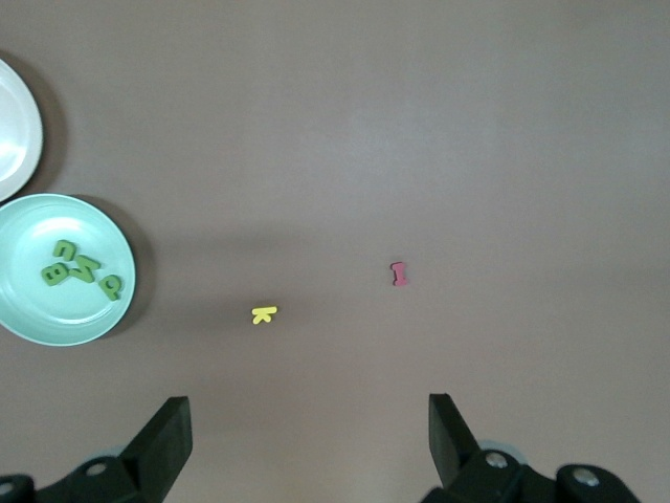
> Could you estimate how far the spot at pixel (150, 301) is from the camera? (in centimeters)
approximately 55.3 cm
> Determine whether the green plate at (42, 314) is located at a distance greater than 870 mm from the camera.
no
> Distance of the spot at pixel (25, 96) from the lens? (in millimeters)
approximately 490 mm
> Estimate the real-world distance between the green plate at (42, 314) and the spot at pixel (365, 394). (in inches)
approximately 18.1 in
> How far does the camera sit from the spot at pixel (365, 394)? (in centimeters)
approximately 59.3 cm
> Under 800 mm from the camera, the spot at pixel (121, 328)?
yes
